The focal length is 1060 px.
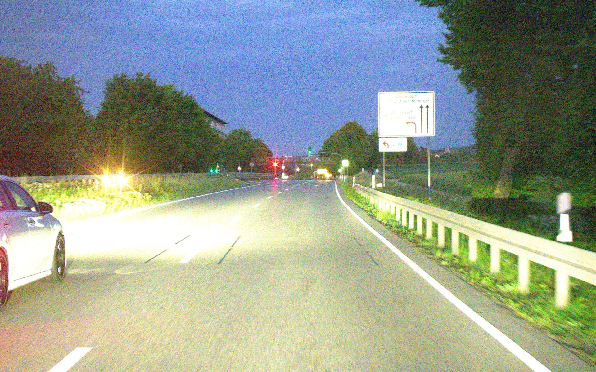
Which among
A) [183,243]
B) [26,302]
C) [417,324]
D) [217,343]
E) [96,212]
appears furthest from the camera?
[96,212]

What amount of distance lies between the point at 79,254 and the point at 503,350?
1004 cm

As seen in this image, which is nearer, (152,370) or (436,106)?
(152,370)

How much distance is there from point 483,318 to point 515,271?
4891 millimetres

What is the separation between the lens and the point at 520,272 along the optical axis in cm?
1544

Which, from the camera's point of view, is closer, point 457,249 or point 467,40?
point 457,249

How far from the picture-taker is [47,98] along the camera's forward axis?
79.7 meters

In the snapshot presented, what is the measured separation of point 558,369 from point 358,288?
5.26 metres

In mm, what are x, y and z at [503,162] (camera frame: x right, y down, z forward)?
(5499, -526, 28114)

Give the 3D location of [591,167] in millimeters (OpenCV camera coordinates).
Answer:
(6134, -296, 22069)

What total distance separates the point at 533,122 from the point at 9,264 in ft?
56.5

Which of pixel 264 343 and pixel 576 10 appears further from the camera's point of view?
pixel 576 10

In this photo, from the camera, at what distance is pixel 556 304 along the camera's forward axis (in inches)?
471

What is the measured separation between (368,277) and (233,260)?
10.5 ft

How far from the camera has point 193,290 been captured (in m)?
12.9

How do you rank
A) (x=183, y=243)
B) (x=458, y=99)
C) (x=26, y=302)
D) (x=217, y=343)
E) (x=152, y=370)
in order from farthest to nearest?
(x=458, y=99) > (x=183, y=243) > (x=26, y=302) > (x=217, y=343) > (x=152, y=370)

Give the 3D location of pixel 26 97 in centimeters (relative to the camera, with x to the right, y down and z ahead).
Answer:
(-1993, -621, 7861)

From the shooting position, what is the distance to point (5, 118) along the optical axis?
6673 centimetres

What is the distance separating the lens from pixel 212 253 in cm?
1810

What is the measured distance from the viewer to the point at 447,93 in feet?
156

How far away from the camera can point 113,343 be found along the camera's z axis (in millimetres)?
8997

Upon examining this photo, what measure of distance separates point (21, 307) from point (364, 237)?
478 inches

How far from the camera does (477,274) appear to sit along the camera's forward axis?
1537 centimetres
